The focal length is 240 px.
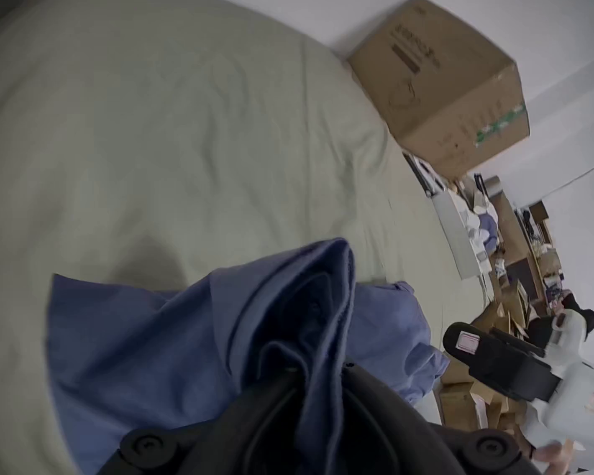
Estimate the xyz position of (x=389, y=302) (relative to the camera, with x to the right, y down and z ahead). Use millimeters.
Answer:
(110, 78, 262)

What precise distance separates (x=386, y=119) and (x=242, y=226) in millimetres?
735

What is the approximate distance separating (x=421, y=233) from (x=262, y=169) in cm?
39.2

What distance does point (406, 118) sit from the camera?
670mm

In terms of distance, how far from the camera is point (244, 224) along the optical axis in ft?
0.800

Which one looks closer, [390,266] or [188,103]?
[188,103]

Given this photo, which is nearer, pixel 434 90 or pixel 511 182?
pixel 434 90

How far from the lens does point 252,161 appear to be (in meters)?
0.287

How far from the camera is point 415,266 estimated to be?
415 mm

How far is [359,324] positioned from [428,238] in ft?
1.237

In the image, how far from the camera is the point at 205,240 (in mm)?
213

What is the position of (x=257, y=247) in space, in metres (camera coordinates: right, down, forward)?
(-0.040, 0.010, 0.241)

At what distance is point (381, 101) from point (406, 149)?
21.1cm

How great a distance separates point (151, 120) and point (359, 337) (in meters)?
0.340

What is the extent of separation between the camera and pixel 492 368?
138mm

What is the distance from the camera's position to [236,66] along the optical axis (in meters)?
0.366

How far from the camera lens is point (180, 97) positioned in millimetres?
264

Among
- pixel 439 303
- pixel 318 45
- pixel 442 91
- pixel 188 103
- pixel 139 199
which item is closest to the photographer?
pixel 139 199

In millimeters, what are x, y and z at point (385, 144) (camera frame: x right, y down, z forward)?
(238, -263, 597)

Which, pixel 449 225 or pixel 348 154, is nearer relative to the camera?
pixel 348 154

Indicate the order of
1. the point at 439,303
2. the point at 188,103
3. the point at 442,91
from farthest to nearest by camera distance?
the point at 442,91 > the point at 439,303 > the point at 188,103

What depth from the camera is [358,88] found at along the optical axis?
2.383 feet

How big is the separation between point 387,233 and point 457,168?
785mm
